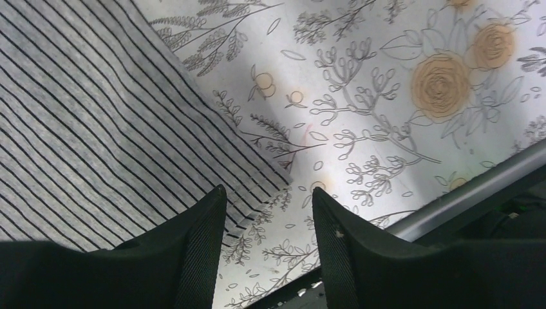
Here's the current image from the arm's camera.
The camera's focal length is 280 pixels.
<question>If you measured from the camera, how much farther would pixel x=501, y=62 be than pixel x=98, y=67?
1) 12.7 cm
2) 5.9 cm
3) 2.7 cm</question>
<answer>3) 2.7 cm</answer>
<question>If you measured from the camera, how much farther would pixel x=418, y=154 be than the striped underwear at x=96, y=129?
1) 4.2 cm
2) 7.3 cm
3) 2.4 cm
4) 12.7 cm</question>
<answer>3) 2.4 cm</answer>
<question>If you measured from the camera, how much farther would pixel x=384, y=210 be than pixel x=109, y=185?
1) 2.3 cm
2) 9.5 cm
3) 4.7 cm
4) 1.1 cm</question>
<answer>1) 2.3 cm</answer>
